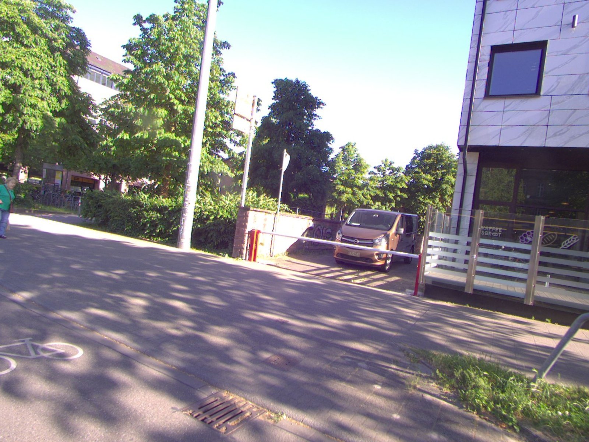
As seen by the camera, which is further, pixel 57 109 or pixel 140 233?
pixel 57 109

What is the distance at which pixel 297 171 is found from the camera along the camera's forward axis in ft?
78.6

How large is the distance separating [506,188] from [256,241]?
341 inches

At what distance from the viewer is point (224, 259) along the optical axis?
11.1 metres

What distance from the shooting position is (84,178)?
62.0 metres

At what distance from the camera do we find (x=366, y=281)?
999 cm

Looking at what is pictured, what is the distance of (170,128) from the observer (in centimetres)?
1647

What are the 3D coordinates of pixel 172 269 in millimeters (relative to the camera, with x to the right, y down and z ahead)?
(-2831, 1079, 8515)

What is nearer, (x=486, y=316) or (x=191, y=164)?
(x=486, y=316)

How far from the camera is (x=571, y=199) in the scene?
11.2 meters

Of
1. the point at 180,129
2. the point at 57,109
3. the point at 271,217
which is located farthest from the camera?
the point at 57,109

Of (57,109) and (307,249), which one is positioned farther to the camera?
(57,109)

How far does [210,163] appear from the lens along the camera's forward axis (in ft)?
47.9

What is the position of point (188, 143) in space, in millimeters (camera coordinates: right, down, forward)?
(-4095, -2851, 14261)

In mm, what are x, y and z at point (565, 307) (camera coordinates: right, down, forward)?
(5534, 1691, 7176)

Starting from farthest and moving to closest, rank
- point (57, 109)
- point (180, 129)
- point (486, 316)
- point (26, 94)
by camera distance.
point (57, 109) > point (26, 94) > point (180, 129) > point (486, 316)

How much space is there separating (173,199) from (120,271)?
258 inches

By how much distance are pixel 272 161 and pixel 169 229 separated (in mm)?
12245

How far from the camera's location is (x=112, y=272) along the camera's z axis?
24.5 feet

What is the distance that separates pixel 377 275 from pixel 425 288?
200 cm

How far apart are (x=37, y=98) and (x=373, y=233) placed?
2253 cm

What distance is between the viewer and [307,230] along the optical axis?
553 inches

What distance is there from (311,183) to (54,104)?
15140 mm
